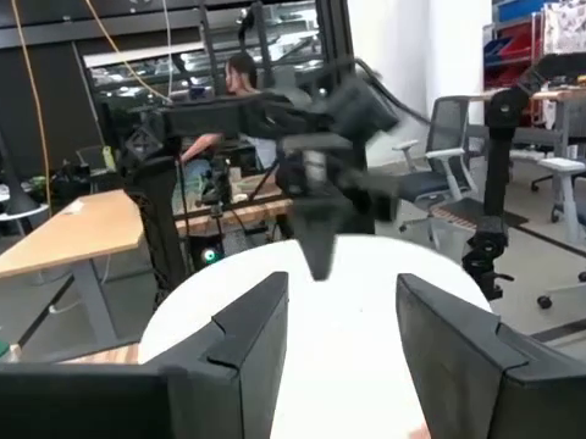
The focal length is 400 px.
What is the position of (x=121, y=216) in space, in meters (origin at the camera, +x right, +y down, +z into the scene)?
(-1.062, -0.018, 2.490)

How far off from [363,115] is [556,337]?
1.93 meters

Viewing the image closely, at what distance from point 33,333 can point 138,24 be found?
2898mm

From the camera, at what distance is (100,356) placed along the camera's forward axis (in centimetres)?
84.3

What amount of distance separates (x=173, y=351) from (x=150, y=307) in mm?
2829

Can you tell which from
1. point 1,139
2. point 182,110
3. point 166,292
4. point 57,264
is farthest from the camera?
point 1,139

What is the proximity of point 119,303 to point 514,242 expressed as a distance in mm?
2879

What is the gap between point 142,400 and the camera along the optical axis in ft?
0.12

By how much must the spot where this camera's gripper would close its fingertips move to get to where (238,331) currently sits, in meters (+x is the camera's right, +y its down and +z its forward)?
(-0.024, 0.000, -0.038)

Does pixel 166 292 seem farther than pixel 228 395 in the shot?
Yes

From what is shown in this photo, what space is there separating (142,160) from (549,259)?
8.978 ft

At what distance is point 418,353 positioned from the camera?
0.09 metres

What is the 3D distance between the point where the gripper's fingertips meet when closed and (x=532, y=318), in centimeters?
227.1

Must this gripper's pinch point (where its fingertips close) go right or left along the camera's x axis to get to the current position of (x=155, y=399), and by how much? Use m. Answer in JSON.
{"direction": "left", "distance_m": 0.027}

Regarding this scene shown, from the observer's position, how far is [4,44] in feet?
12.37

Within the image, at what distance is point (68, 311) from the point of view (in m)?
2.87

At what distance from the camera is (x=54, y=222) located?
2.57 metres

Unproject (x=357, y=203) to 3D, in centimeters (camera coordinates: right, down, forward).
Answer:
(6.9, -1.7, 42.0)

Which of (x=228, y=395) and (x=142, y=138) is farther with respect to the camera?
(x=142, y=138)

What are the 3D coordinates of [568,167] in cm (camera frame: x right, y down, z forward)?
(132.1, -24.9, 183.3)

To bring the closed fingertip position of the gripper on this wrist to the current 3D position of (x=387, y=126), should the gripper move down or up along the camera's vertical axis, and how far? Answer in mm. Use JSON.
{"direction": "up", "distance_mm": 122}

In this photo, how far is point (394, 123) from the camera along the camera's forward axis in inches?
16.82

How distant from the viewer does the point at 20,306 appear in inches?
116.41

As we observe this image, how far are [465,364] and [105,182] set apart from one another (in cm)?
429.7

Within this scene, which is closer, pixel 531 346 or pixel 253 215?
pixel 531 346

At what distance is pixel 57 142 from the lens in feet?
12.79

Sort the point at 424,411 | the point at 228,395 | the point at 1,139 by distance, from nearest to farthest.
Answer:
the point at 228,395, the point at 424,411, the point at 1,139
